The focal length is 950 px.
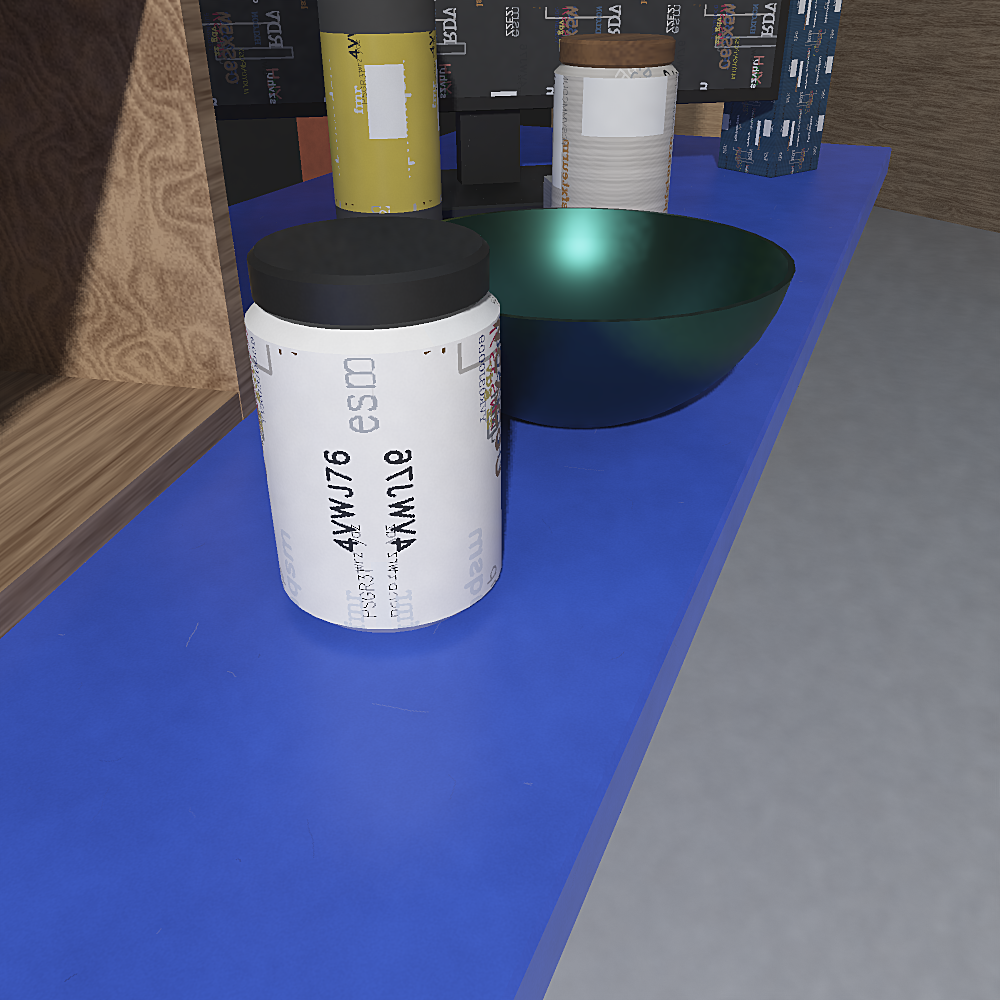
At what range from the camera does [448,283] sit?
0.847 ft

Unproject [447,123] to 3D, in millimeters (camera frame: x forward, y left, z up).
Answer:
(4175, 230, 1652)

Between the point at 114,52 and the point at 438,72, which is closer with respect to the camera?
the point at 114,52

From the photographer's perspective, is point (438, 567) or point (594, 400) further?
point (594, 400)

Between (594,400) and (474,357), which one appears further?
(594,400)

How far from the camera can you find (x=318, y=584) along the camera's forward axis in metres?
0.298

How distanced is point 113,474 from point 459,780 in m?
0.205

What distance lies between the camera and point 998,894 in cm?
113.6

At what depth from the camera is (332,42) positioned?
0.607 meters

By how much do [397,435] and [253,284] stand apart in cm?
5.9

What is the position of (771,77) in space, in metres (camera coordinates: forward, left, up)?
(0.880, -0.251, 0.391)

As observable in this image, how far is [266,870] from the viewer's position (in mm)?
228

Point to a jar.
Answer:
(379, 416)

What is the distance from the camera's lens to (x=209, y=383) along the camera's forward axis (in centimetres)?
44.7

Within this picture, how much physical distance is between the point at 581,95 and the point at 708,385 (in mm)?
259

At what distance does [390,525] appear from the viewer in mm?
282

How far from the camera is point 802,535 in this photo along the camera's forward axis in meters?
1.847
